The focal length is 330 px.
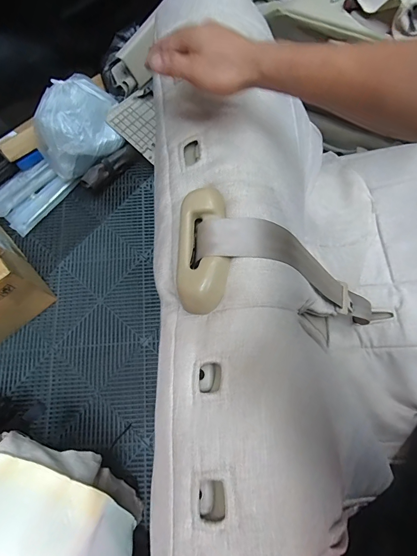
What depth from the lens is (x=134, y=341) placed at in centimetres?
99.2

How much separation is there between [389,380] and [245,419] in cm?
62.2

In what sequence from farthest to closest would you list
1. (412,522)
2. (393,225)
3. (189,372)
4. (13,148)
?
1. (13,148)
2. (393,225)
3. (412,522)
4. (189,372)

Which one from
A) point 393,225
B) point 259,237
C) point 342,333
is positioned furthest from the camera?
point 393,225

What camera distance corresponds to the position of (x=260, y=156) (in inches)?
17.15

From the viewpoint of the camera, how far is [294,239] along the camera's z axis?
1.450ft

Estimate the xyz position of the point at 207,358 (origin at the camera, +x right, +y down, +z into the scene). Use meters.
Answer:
(-0.001, 0.085, 0.348)

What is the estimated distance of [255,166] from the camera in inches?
16.73

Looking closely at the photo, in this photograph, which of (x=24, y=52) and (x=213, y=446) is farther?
(x=24, y=52)

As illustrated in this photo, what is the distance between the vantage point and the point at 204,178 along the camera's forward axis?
430 mm

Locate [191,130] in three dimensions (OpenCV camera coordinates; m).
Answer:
(-0.024, -0.204, 0.453)

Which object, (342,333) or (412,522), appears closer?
(412,522)

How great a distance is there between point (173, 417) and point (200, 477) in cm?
6.1

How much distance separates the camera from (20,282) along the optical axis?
86.6 cm

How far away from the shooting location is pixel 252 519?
290 mm

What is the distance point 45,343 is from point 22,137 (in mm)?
668

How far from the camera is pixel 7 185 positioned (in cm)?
113.1

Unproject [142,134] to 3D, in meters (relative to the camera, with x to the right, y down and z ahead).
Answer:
(-0.224, -0.484, 1.108)

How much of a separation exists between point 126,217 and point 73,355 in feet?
1.547

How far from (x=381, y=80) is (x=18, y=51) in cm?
127.9

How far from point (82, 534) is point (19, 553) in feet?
0.349

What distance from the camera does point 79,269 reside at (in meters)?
1.074

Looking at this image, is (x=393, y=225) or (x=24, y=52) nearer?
(x=393, y=225)
